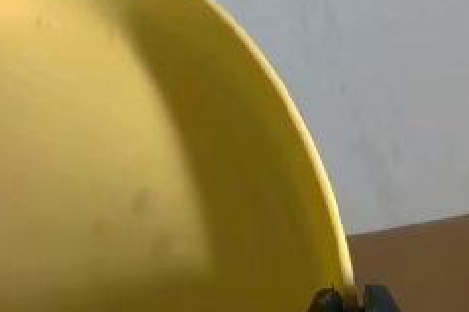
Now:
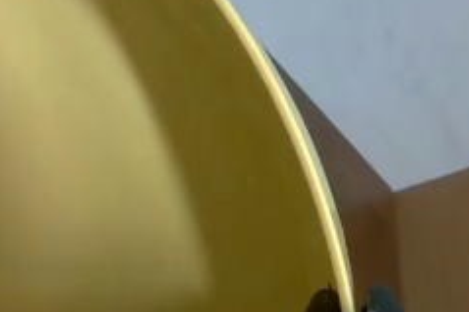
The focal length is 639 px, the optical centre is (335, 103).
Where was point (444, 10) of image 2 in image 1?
[399, 72]
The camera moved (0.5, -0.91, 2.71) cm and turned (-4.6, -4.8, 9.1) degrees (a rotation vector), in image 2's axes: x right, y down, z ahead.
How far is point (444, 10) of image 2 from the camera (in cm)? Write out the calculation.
Match in image 1: (399, 72)
Lens distortion: small
Corrected for the turn = (399, 72) rotated by (4.6, 4.8, -9.1) degrees = (444, 6)
Disparity in y = 6 - 10 = -4 px, too small to triangulate
Estimated depth ≈ 71.3 cm
